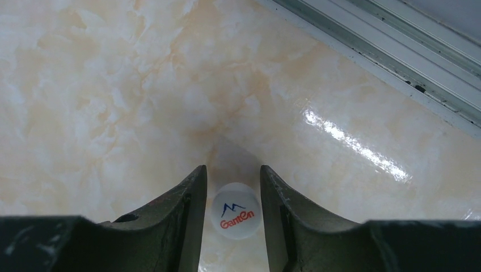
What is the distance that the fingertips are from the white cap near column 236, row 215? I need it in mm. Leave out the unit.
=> 26
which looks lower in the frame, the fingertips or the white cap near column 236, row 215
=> the white cap near column 236, row 215
